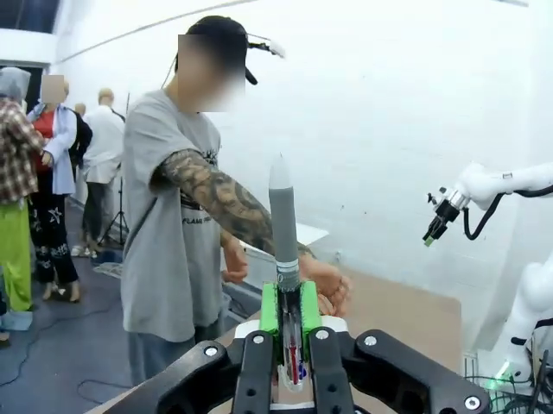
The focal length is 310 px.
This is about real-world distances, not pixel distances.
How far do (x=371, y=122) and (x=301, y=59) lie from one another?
71.8 centimetres

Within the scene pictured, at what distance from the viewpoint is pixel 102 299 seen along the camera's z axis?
6.726 ft

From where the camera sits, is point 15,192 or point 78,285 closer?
point 15,192

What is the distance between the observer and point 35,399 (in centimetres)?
102.9

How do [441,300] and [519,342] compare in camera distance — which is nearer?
[519,342]

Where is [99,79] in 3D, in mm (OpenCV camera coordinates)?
(-2340, -1745, 3442)

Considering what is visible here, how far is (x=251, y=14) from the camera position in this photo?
2.260 meters

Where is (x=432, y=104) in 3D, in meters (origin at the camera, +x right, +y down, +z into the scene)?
(0.996, -0.679, 1.750)

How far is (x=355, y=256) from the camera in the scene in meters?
2.205

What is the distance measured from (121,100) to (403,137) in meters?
3.084

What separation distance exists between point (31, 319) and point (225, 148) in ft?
6.832

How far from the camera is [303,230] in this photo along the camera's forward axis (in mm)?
1663

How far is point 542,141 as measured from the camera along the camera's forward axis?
1.406 m

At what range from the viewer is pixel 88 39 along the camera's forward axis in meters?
3.537

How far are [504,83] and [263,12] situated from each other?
187.9 centimetres

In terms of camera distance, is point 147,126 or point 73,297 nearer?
point 147,126

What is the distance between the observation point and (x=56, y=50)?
3.875 meters

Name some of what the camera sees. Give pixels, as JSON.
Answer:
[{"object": "silver-grey pen", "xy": [283, 216]}]
